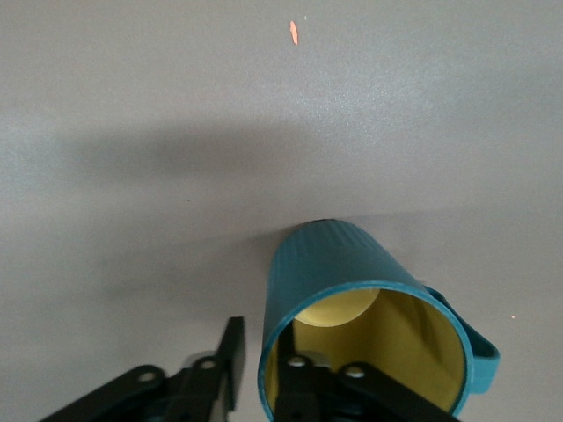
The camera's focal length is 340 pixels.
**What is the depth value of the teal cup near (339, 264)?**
13.9 cm

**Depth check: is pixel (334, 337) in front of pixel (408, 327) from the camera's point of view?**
No

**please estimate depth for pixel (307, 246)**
17.2 cm

